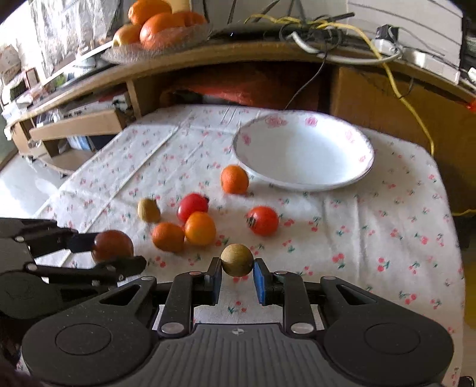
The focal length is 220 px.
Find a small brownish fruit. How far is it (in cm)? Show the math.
Location: (237, 260)
Endpoints: (236, 243), (236, 277)
Apparent size = 277 - 243 = 34 px
Actual size ~ 2.3 cm
Distance = focal length * actual size / apparent size = 220 * 2.3 / 34 = 14.9 cm
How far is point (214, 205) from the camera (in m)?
0.249
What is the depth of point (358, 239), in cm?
19.5
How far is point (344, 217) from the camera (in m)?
0.216
